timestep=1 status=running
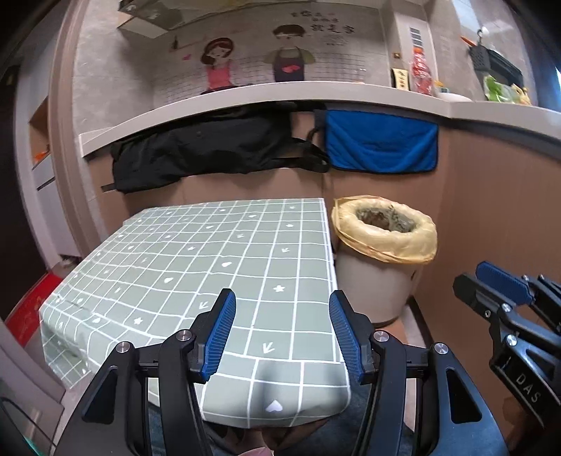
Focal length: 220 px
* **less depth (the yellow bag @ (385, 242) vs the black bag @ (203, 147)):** the yellow bag
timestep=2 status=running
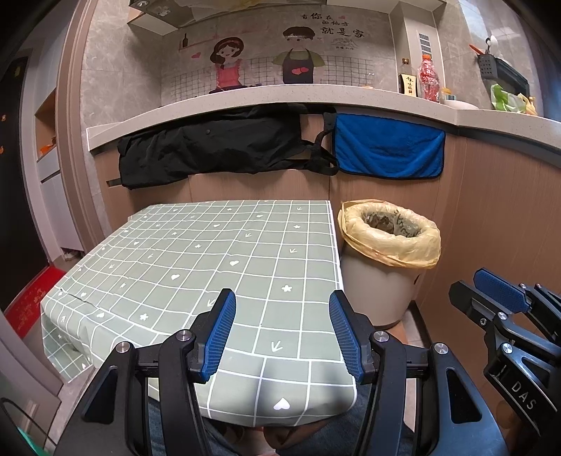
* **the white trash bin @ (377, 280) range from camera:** 45 cm
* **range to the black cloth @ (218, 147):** 55 cm
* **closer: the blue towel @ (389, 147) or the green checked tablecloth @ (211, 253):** the green checked tablecloth
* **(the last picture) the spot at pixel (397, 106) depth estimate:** 44 cm
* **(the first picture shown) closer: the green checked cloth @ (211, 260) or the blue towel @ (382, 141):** the green checked cloth
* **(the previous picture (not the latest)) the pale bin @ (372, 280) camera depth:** 46 cm
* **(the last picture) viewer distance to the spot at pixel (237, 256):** 39 cm
